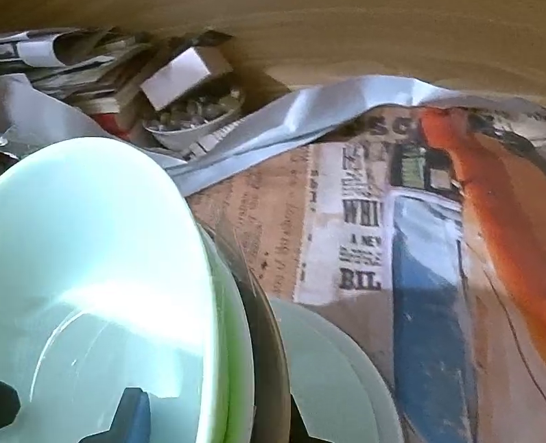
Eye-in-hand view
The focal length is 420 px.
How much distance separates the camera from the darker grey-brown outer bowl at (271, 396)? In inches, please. 3.4 in
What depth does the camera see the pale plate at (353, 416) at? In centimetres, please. 17.0 cm
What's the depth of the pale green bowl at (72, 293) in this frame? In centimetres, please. 14.6 cm
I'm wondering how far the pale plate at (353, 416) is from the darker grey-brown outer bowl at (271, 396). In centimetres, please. 10.3 cm
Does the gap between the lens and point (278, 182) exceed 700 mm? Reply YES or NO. NO
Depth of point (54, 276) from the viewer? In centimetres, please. 14.3 cm
